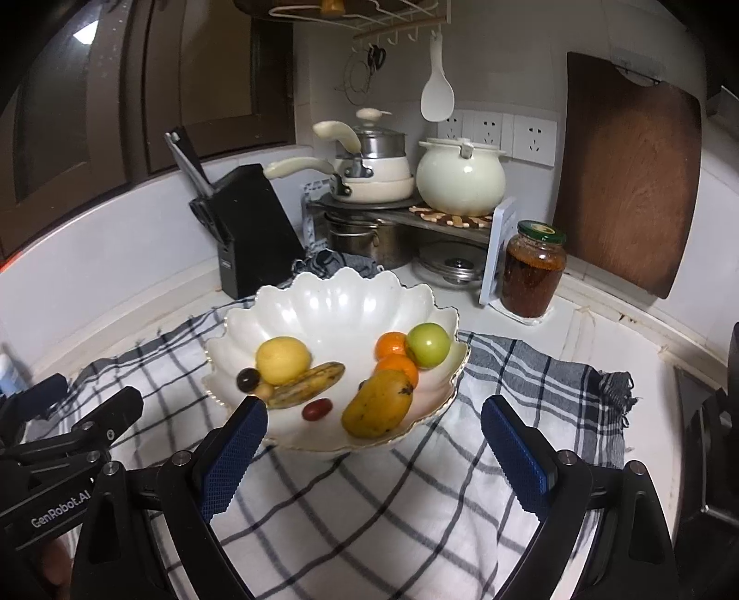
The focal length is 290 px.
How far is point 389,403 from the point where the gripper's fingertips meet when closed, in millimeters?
111

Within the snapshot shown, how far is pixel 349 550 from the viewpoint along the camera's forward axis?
17.3 centimetres

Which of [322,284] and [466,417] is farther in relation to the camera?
[322,284]

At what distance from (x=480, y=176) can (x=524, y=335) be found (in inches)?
10.13

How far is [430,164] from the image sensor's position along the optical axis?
41.5cm

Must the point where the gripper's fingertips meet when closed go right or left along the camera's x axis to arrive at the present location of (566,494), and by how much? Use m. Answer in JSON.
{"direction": "right", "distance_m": 0.048}

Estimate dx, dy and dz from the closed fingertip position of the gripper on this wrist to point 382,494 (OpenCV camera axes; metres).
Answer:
(0.007, 0.120, 0.088)

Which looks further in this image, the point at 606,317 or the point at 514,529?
the point at 606,317

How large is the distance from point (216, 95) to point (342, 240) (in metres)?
0.444

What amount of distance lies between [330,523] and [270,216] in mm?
452

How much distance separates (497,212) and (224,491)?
0.405 m

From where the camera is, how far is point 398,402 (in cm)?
23.4

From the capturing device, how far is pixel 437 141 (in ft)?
1.268

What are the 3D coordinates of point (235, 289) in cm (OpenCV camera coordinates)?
(-24.2, -4.9, 45.9)

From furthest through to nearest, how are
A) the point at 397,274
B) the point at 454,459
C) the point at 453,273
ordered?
the point at 397,274
the point at 453,273
the point at 454,459

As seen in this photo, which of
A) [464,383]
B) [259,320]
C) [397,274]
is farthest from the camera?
[397,274]

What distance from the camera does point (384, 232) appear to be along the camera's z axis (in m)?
0.512

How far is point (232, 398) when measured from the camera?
0.831 ft

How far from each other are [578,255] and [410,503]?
1.579 ft

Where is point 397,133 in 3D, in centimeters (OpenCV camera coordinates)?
(4.4, -34.3, 45.0)

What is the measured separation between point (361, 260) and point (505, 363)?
31.0 centimetres

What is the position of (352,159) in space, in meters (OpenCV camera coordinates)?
(-0.038, -0.288, 0.462)

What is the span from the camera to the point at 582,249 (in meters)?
0.401

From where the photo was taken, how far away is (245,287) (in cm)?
46.5

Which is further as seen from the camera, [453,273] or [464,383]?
[453,273]

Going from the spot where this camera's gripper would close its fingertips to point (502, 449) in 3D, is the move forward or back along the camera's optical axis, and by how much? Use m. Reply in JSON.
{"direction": "back", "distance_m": 0.045}

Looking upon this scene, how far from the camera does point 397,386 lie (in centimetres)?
23.7
